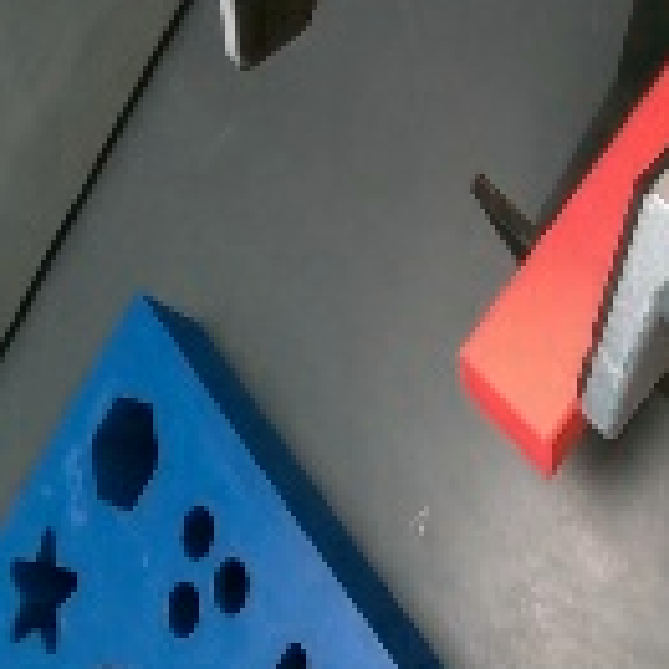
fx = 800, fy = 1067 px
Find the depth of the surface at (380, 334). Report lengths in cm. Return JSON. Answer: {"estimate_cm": 39.9}
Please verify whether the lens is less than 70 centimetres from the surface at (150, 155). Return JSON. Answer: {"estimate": true}
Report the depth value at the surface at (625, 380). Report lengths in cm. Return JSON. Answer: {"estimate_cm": 12.1}
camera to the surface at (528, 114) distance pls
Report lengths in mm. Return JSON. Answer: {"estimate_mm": 384}
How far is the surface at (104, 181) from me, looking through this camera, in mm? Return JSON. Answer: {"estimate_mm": 505}
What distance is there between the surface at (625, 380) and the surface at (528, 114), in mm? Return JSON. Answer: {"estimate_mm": 280}
